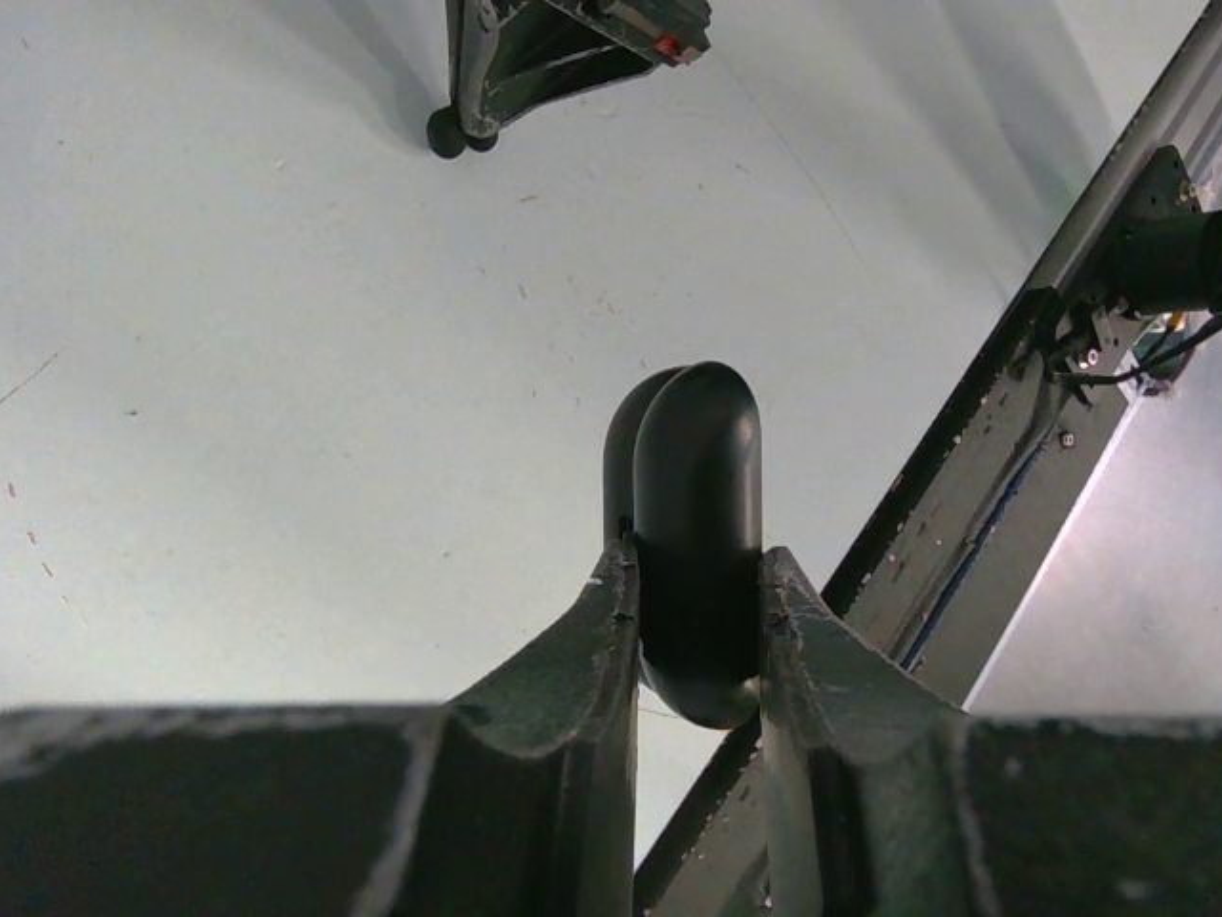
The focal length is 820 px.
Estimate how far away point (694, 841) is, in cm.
40.4
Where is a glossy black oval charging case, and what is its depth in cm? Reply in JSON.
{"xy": [699, 478], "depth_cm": 13.6}
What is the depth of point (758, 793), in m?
0.42
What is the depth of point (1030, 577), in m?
0.53
